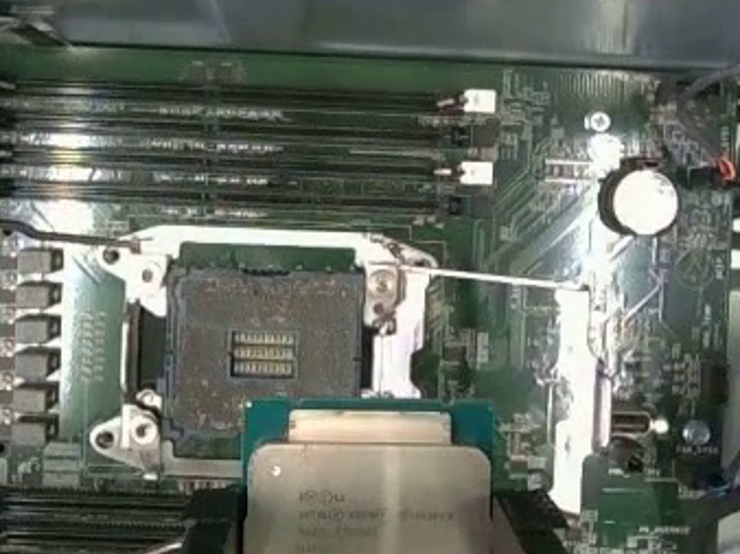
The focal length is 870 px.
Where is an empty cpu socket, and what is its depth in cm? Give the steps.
Pixel: (263, 342)
Edges: (167, 360), (360, 364)
Size in the image = √((360 − 167)² + (364 − 360)²) = 193 px
Actual size ≈ 5.8 cm
Distance from the camera = focal length × actual size / size in the image = 870 × 5.8 / 193 = 26.1 cm
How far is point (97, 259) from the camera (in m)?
0.263
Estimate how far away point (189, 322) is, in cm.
26.1
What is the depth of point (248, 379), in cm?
26.1
